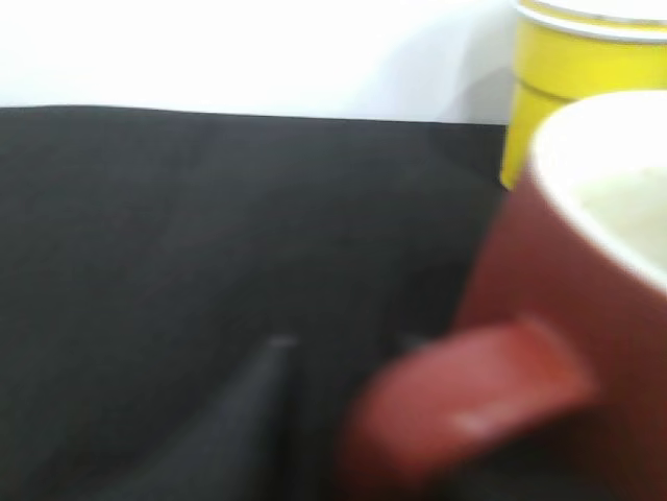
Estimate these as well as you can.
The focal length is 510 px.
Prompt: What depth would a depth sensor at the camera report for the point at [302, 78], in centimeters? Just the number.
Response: 28.3

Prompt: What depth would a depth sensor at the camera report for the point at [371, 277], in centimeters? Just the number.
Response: 17.8

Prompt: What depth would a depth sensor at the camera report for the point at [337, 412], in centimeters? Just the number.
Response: 13.7

